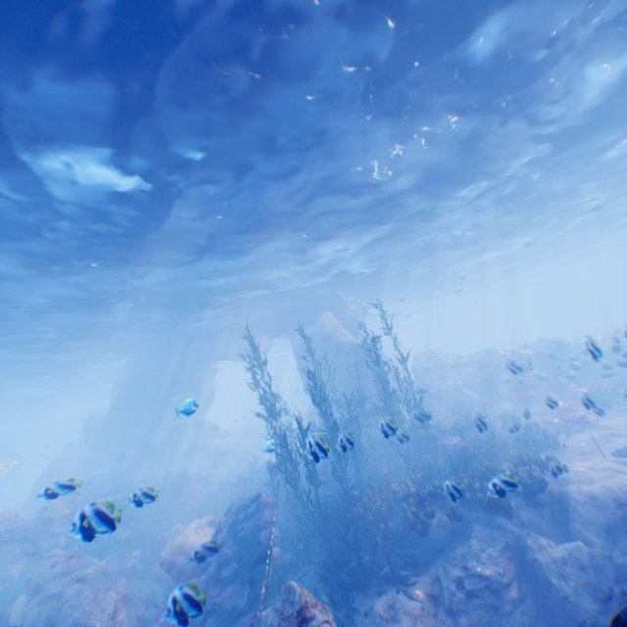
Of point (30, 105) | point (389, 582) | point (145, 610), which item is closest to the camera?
point (30, 105)

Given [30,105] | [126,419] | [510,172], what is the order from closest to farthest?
[30,105], [510,172], [126,419]

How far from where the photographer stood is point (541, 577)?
7609 mm

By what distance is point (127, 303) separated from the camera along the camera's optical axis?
18672 millimetres

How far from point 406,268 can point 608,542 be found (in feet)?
71.8

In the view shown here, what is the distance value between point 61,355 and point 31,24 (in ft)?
85.0

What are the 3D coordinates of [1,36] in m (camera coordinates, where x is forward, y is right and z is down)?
(5.71, -5.68, -5.04)

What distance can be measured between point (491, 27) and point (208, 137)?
7.98 meters

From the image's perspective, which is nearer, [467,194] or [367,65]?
[367,65]

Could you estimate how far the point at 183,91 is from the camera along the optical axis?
7535 mm

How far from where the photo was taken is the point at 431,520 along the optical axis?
947 cm

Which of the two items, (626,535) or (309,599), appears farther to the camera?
(626,535)

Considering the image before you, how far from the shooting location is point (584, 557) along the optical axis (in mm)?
7754

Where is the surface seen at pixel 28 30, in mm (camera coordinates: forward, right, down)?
(5730, -5202, -5166)

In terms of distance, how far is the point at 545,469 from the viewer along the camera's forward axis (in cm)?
1066

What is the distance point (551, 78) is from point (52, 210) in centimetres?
1680

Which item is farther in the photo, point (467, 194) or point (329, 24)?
point (467, 194)

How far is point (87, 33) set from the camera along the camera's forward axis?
600 cm

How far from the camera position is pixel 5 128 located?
23.8ft

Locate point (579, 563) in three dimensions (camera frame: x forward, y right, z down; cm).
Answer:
(771, 655, 616)

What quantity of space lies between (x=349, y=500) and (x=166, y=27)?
44.8 ft

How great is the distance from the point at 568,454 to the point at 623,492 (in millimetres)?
5290

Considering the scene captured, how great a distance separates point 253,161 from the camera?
10320mm
